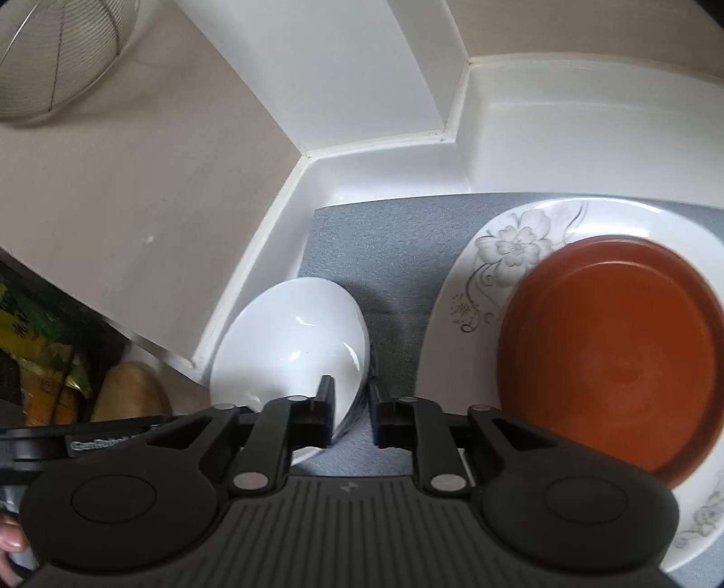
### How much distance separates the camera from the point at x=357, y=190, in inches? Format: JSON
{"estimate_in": 12.0}

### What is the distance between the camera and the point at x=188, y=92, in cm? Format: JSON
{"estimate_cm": 19.6}

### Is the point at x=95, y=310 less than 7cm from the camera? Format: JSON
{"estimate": false}

